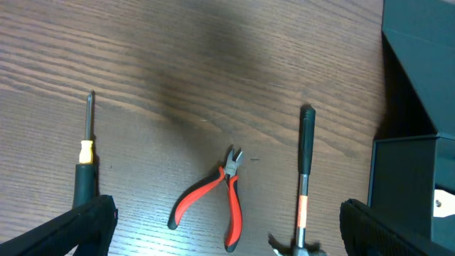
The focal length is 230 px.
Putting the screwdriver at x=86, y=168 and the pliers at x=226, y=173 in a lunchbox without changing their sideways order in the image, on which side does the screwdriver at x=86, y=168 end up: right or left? left
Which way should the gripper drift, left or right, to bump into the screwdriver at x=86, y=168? left
